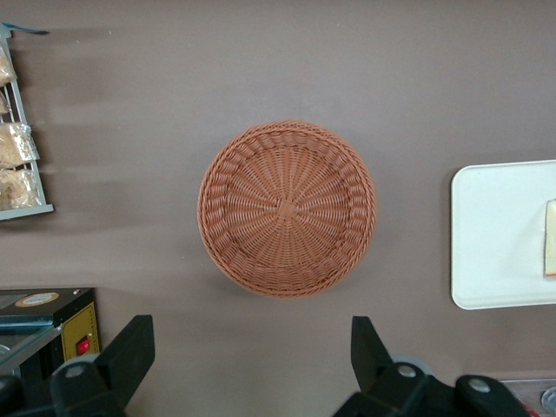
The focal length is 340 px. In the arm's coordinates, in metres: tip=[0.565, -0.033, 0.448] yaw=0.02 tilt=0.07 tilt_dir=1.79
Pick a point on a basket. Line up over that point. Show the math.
Basket: pixel (287, 208)
Where the gripper would land: (275, 217)
Gap right in the picture ≈ 0.020 m
Gap up in the picture ≈ 0.016 m
Picture right, in the arm's axes = (cos(yaw), sin(yaw)) = (cos(0.02), sin(0.02)) = (1.000, 0.020)
Picture up, in the arm's axes = (-sin(yaw), cos(yaw)) = (-0.020, 1.000)
Move = gap right · picture right + gap up · picture up = 0.020 · (1.000, 0.020) + 0.016 · (-0.020, 1.000) = (0.020, 0.016) m
New position = tip + move = (0.565, -0.033) + (0.020, 0.016) = (0.585, -0.017) m
Distance to move = √(0.020² + 0.016²) = 0.026 m
Lined up before moving (within 0.02 m)? 0.026 ≥ 0.02, so no
